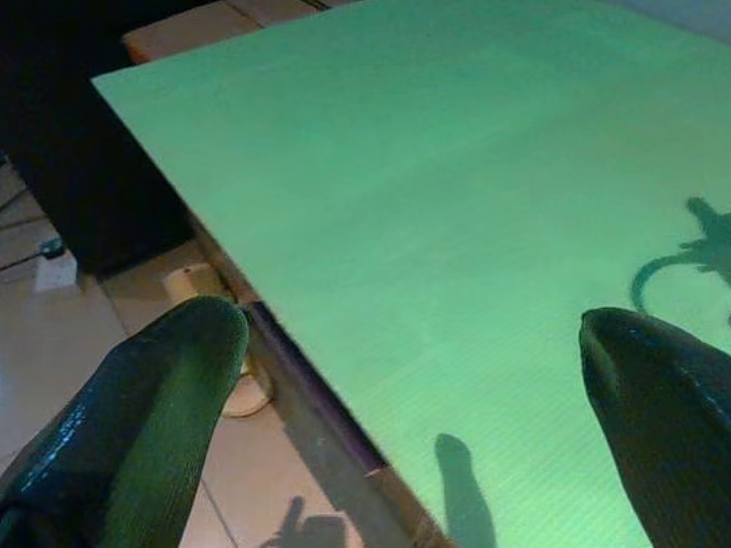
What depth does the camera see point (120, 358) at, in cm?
7.5
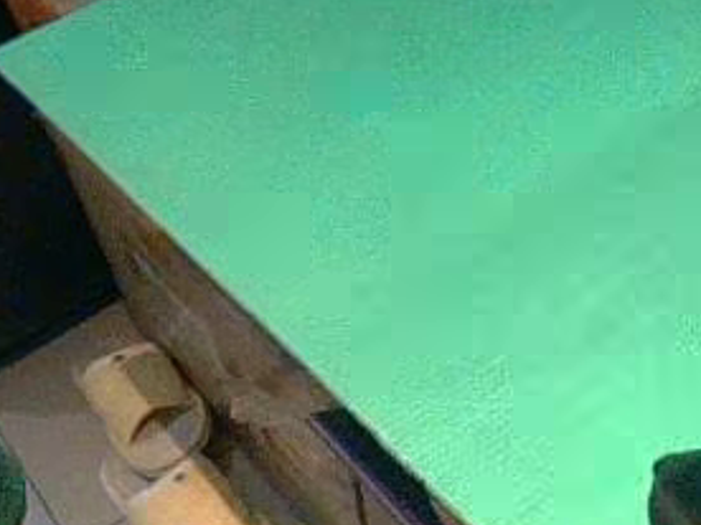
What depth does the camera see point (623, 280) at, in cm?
35.1
